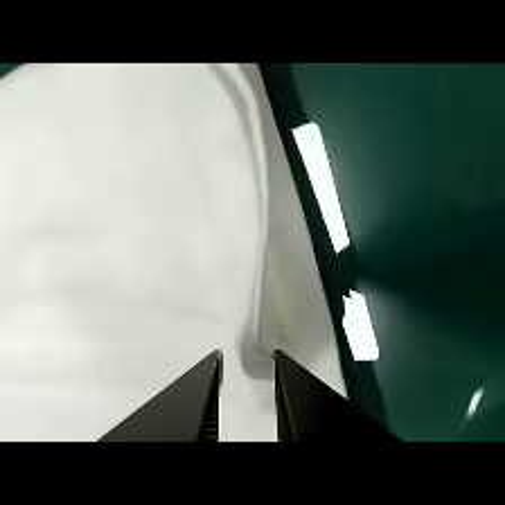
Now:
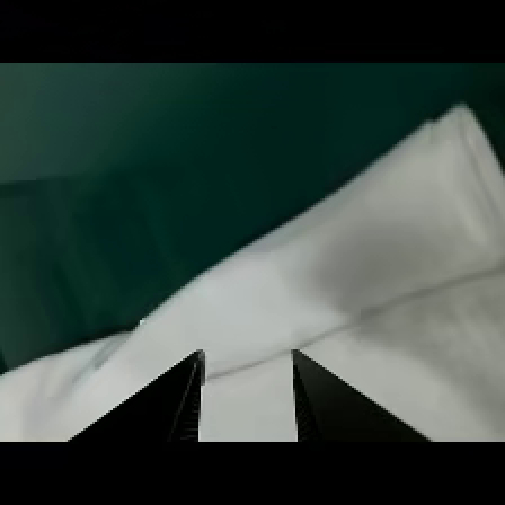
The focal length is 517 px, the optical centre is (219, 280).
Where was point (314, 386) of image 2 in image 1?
on the gripper
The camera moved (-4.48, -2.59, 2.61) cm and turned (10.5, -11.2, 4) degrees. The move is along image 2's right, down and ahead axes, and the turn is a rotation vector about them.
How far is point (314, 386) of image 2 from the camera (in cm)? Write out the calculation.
Match in image 1: it moves with the camera, so can't triangulate
Depth by eye ≈ 13.4 cm
